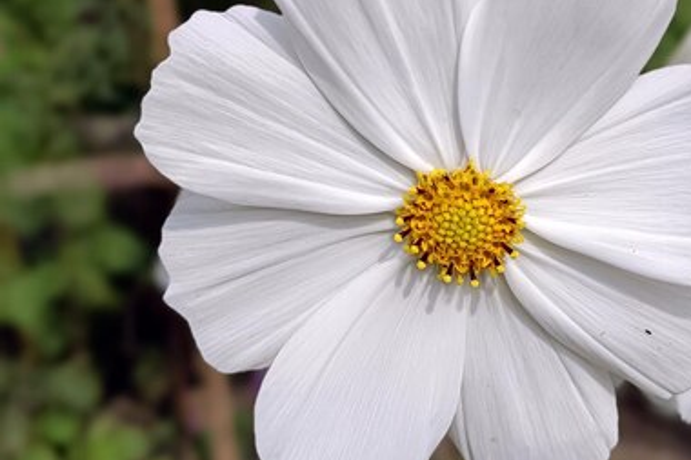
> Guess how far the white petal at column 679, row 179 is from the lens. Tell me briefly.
Roughly 23.4 cm from the viewpoint.
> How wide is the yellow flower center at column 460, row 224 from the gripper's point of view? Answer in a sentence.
I'd estimate 1.6 cm.
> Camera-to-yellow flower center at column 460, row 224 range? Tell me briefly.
About 23.9 cm.
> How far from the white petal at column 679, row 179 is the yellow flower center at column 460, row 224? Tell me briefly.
About 3.0 cm.
